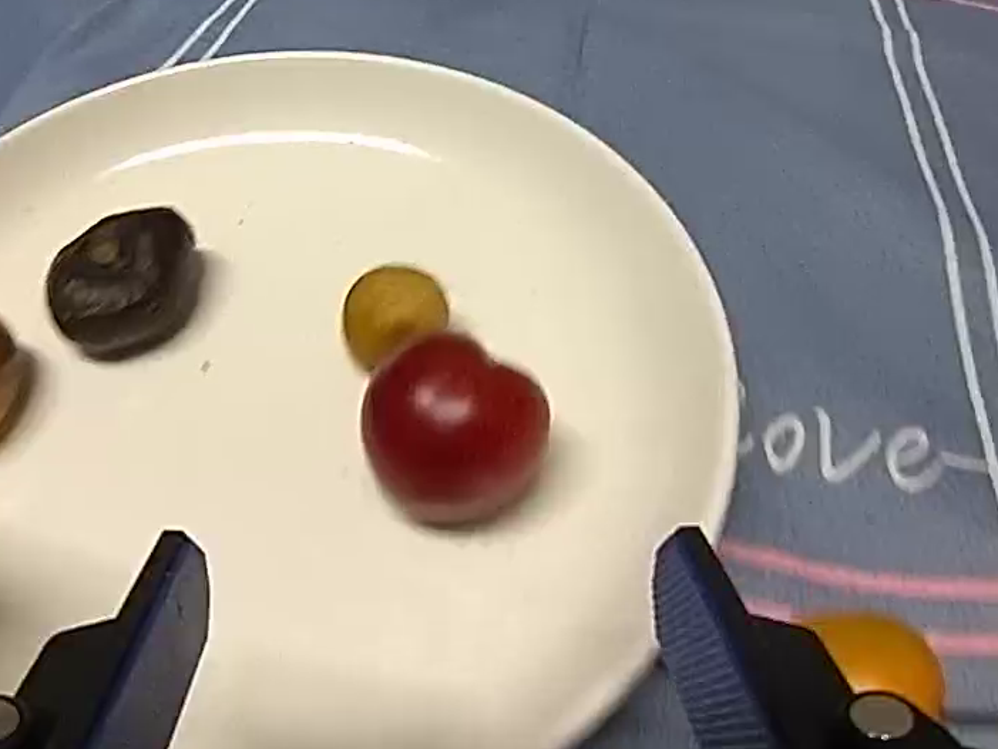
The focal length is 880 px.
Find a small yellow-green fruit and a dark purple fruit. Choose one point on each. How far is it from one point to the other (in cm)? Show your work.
Small yellow-green fruit: at (393, 311), depth ≈ 22.0 cm
Dark purple fruit: at (123, 282), depth ≈ 23.0 cm
Difference in the image plane ≈ 7.6 cm
Depth difference = 23.0 − 22.0 = 1.0 cm
Total distance = √(difference in the image plane² + depth difference²) = √(7.6² + 1.0²) = 7.7 cm
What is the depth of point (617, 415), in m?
0.216
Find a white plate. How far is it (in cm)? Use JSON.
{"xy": [279, 108], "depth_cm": 28.9}
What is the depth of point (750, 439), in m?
0.219
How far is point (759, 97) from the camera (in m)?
0.313
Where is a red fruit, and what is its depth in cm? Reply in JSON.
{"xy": [453, 429], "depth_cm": 18.0}
